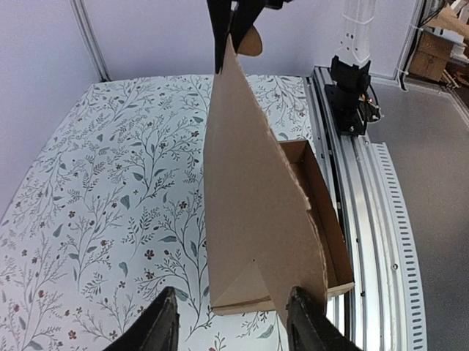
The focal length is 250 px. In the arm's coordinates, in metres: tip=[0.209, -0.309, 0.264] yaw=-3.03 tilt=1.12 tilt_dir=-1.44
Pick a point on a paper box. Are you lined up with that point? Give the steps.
Paper box: pixel (275, 239)
Going straight down, the gripper lands at: (242, 330)
Error right in the image ≈ 0.019 m
Error up in the image ≈ 0.029 m
Image right, in the arm's axes = (cos(yaw), sin(yaw)) = (cos(-3.03), sin(-3.03)) = (-0.994, -0.111)
Image up, in the arm's axes = (-sin(yaw), cos(yaw)) = (0.111, -0.994)
Move = error right × image right + error up × image up = 0.019 × (-0.994, -0.111) + 0.029 × (0.111, -0.994) = (-0.016, -0.031) m
Target = tip + move = (0.209, -0.309) + (-0.016, -0.031) = (0.193, -0.340) m
Length of the move = √((-0.016)² + (-0.031)²) = 0.035 m
Lined up (within 0.02 m)? 0.035 ≥ 0.02, so no
